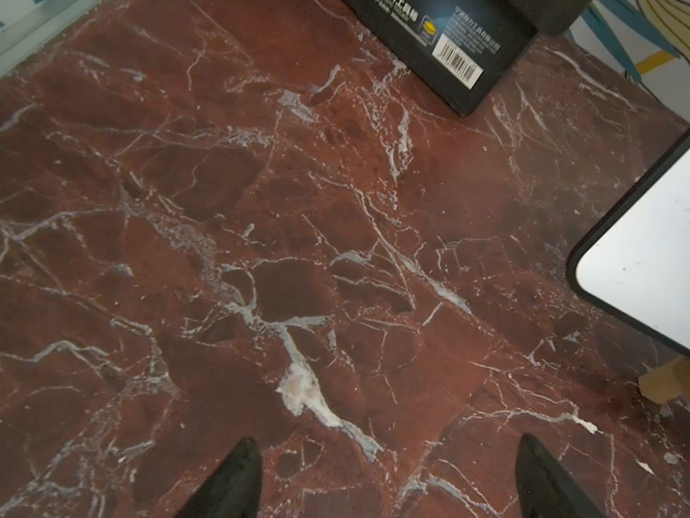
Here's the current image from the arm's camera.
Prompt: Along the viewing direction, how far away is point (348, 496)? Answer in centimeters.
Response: Depth: 20.4 centimeters.

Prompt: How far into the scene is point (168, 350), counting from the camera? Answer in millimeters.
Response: I'd say 206 millimeters.

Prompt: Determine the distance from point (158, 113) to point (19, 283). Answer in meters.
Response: Just about 0.114 meters.

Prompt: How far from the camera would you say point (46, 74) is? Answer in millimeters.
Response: I'd estimate 239 millimeters.

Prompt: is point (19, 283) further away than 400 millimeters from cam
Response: no

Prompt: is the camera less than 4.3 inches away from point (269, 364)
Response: no

